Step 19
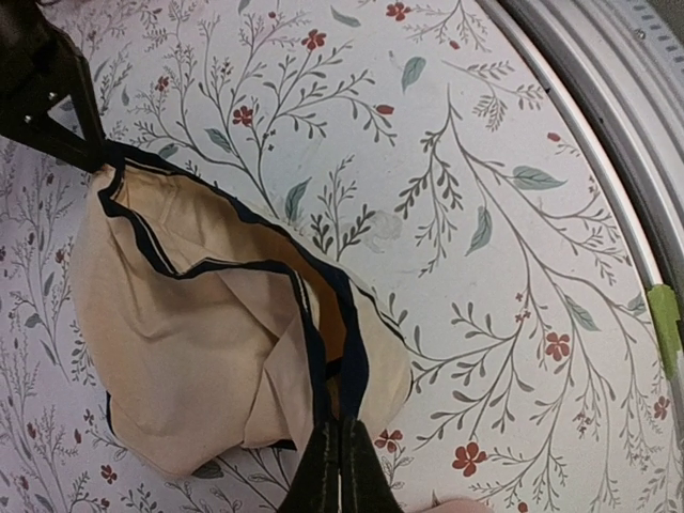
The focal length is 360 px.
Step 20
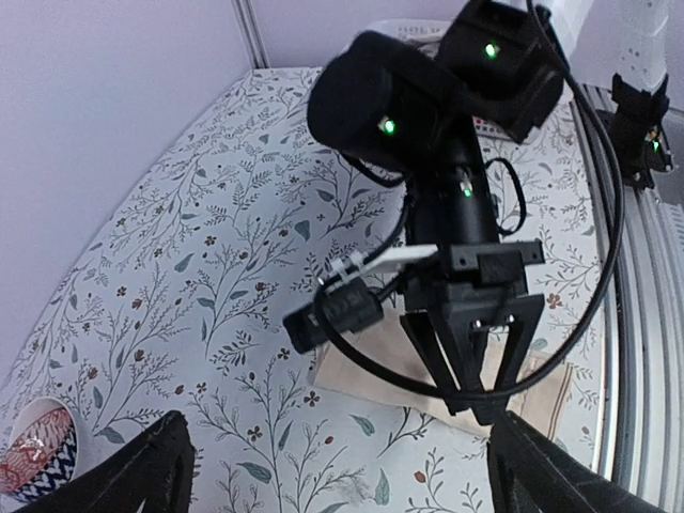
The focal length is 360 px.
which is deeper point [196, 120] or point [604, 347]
Point [196, 120] is further.

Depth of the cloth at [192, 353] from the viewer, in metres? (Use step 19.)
The camera is 0.184 meters from the cloth at [192, 353].

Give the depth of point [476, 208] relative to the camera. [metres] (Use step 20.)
Maybe 0.204 meters.

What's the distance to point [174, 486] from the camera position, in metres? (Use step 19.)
I'd say 0.190 meters.

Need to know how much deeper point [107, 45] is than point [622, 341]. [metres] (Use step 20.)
0.144 meters, approximately.

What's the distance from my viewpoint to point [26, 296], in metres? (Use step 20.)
It's 0.396 meters away.

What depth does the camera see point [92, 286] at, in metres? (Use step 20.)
Somewhere near 0.437 meters.

